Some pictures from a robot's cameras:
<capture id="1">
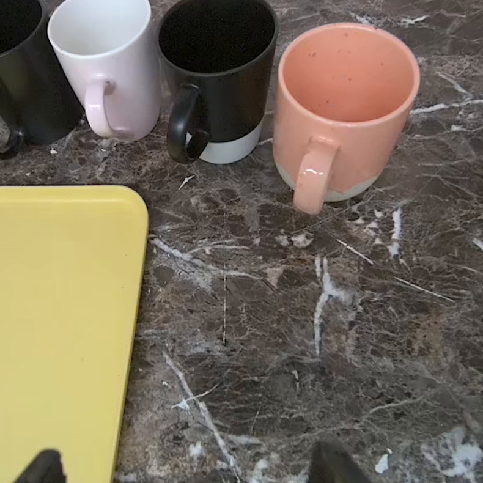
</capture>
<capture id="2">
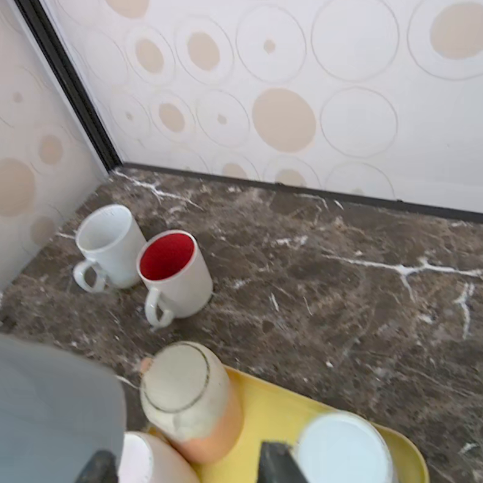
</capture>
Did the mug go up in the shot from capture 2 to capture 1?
Yes.
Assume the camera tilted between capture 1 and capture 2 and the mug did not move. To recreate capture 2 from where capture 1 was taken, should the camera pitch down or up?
Up.
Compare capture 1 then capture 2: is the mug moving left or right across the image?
Left.
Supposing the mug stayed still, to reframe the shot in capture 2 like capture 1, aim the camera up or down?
Down.
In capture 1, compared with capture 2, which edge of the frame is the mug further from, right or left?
Left.
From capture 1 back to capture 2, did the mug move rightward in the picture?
No.
